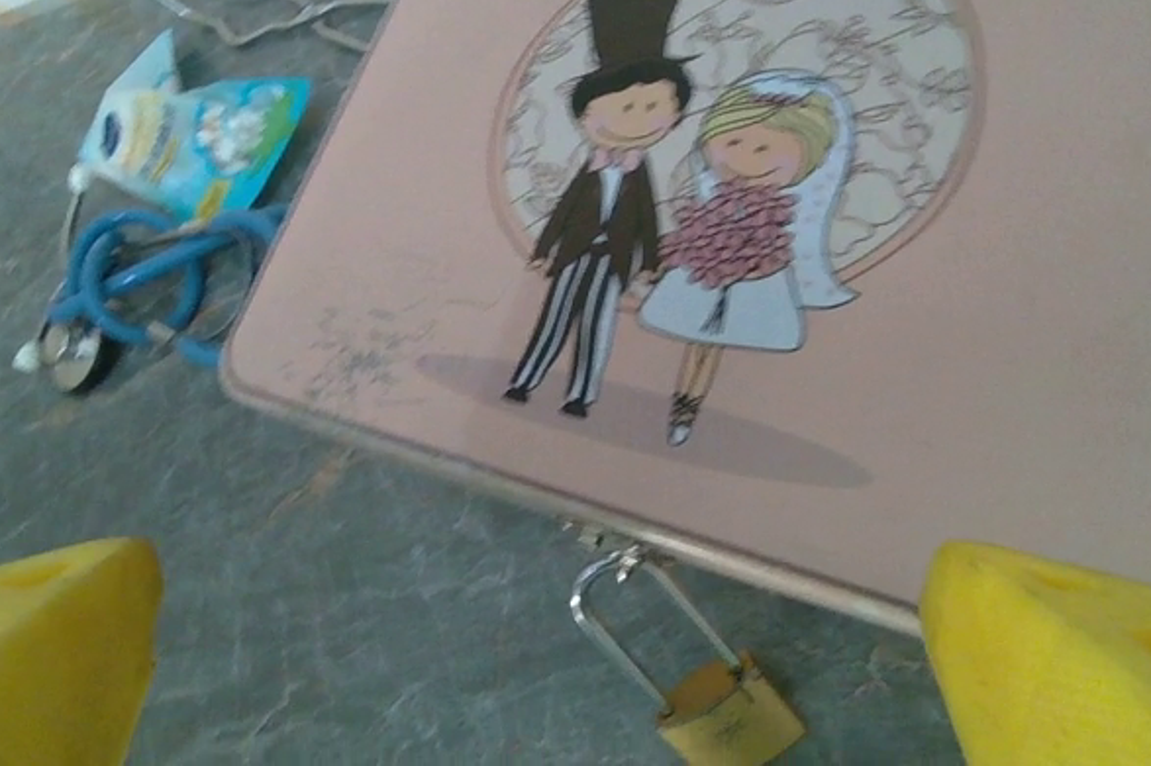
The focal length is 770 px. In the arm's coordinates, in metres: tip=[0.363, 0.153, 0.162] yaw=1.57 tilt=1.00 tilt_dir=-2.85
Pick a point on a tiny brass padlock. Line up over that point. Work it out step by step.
Tiny brass padlock: pixel (722, 718)
Where the gripper would land: (758, 640)
Offset right in the picture ≈ -0.006 m
Offset up in the picture ≈ -0.018 m
Picture right, in the arm's axes = (cos(yaw), sin(yaw)) = (cos(1.57), sin(1.57)) = (0.001, 1.000)
Picture up, in the arm's axes = (-sin(yaw), cos(yaw)) = (-1.000, 0.001)
Move = offset right × picture right + offset up × picture up = -0.006 × (0.001, 1.000) + (-0.018) × (-1.000, 0.001) = (0.018, -0.006) m
Target = tip + move = (0.363, 0.153) + (0.018, -0.006) = (0.381, 0.147) m
Distance to move = √(0.018² + (-0.006)²) = 0.019 m
Lined up already (within 0.02 m)? 0.019 < 0.02, so yes
